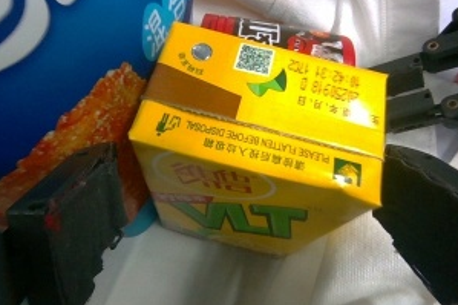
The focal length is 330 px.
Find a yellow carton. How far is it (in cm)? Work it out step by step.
Pixel: (256, 132)
Edge pixels: (137, 116), (380, 178)
Span in pixels = √((380 - 137)² + (178 - 116)²) = 251 px
Real span ≈ 6.2 cm
Distance from the camera = focal length × real span / span in pixels = 330 × 6.2 / 251 = 8.2 cm
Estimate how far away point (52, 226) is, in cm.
6.0
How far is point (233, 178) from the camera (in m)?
0.089
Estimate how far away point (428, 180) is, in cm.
7.5
